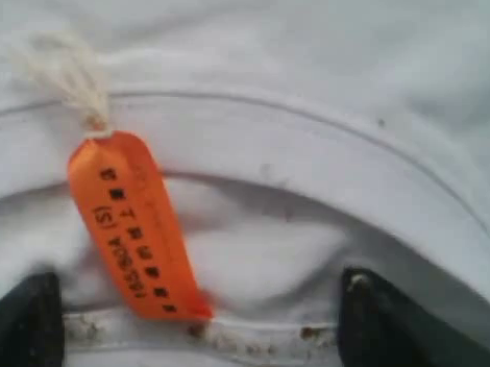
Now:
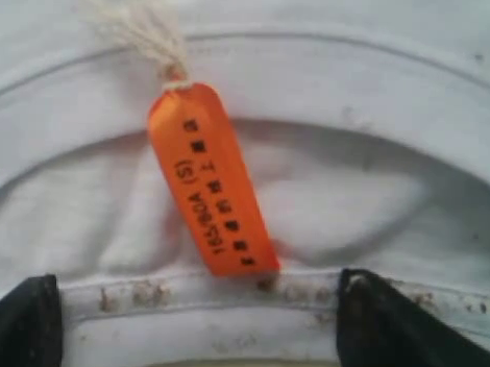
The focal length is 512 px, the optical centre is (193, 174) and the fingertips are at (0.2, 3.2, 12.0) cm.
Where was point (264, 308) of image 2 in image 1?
[196, 355]
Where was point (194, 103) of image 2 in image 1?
[112, 152]
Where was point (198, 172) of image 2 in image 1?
[117, 218]
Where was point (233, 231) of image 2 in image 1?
[153, 277]
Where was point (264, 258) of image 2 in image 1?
[189, 305]
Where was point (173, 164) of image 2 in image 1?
[91, 209]
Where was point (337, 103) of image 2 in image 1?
[256, 160]
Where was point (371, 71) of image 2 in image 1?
[286, 131]
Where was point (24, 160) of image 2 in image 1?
out of view
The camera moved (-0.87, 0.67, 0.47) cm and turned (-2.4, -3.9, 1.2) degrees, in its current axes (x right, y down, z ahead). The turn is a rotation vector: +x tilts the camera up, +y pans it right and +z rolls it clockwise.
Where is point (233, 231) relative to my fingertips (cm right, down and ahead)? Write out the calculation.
Match in image 1: (153, 277)
Lens distortion: small
Without the rotation = (153, 277) rotated by (2.4, 3.9, -1.2) degrees = (190, 255)
Parallax in x = 190 - 233 = -43 px
Pixels from centre = 190 - 193 = -3 px
Depth = (focal length * move right - pixels from centre * move ahead) / parallax = (512 * (-0.87) - (-3) * 0.47) / (-43) = (-445.44 - (-1.41)) / (-43) = -444.03 / (-43) = 10.3 cm
Right of the camera = (x - centre x) * depth / focal length = (233 - 193) * 10.3 / 512 = 0.8 cm
Down from the camera = (y - centre y) * depth / focal length = (231 - 174) * 10.3 / 512 = 1.1 cm
From the fingertips = (right, down, depth) - fingertips = (0.8, 1.1, 10.3) - (0.2, 3.2, 12.0) = (0.6, -2.1, -1.7) cm
Between the fingers? no
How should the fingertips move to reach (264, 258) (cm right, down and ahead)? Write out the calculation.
Match in image 1: (189, 305)
Lens distortion: small
Without the rotation = (189, 305) rotated by (2.4, 3.9, -1.2) degrees = (226, 282)
Parallax in x = 226 - 264 = -38 px
Pixels from centre = 226 - 193 = 33 px
Depth = (focal length * move right - pixels from centre * move ahead) / parallax = (512 * (-0.87) - 33 * 0.47) / (-38) = (-445.44 - 15.51) / (-38) = -460.95 / (-38) = 12.1 cm
Right of the camera = (x - centre x) * depth / focal length = (264 - 193) * 12.1 / 512 = 1.7 cm
Down from the camera = (y - centre y) * depth / focal length = (258 - 174) * 12.1 / 512 = 2.0 cm
From the fingertips = (right, down, depth) - fingertips = (1.7, 2.0, 12.1) - (0.2, 3.2, 12.0) = (1.5, -1.2, 0.1) cm
Between the fingers? maybe
